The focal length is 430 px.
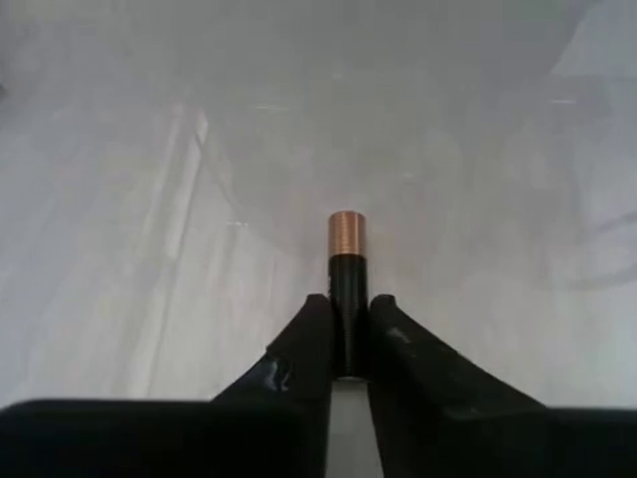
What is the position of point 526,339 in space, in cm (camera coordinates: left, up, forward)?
(-5.1, -2.5, 10.8)

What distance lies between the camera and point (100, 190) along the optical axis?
0.419ft

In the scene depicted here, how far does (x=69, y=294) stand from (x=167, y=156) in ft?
0.17

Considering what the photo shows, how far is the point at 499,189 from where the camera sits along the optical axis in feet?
0.43

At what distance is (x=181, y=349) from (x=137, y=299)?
0.063ft

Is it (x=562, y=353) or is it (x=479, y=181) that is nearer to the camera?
(x=562, y=353)

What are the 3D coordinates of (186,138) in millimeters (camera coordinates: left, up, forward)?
(43, 33, 138)

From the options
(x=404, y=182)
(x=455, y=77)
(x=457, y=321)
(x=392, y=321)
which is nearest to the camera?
(x=392, y=321)

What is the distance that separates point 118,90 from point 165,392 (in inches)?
4.26

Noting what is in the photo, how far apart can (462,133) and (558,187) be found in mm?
33

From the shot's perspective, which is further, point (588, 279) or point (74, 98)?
point (74, 98)

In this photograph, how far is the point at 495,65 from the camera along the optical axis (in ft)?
0.52

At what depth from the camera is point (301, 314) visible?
93 mm

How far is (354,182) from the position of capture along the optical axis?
0.13m

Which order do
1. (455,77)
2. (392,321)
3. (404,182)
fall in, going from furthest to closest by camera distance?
1. (455,77)
2. (404,182)
3. (392,321)

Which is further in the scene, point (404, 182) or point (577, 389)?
point (404, 182)

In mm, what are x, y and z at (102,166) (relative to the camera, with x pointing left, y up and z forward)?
(69, 23, 132)

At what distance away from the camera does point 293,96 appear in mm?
149

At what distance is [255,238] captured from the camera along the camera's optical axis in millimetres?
121

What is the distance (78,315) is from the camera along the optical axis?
0.11 m

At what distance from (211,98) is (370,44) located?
6.4cm

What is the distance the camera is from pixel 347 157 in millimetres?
136

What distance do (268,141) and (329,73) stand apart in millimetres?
38
